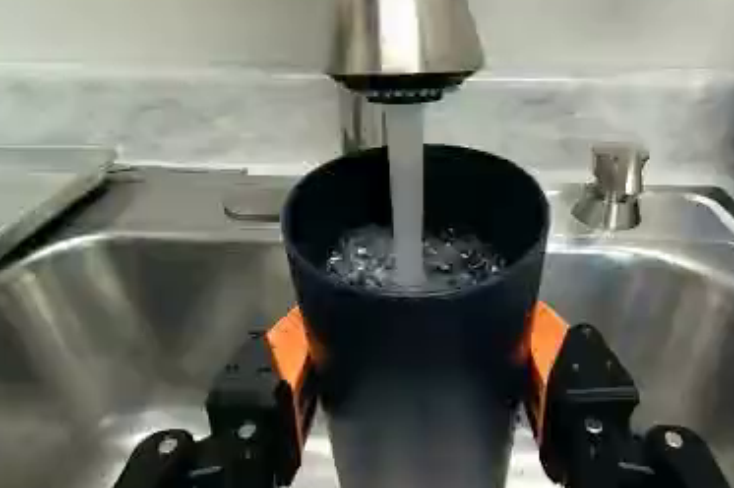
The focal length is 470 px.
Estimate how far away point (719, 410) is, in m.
0.328
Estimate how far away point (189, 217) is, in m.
0.402
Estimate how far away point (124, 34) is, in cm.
44.9
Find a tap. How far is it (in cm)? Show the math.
Pixel: (605, 205)
Edges: (605, 228), (616, 142)
Size in the image = sqrt((616 - 605)^2 + (228 - 142)^2) = 87 px
Physical size ≈ 6.8 cm
Depth = focal length * physical size / size in the image = 470 * 6.8 / 87 = 36.7 cm
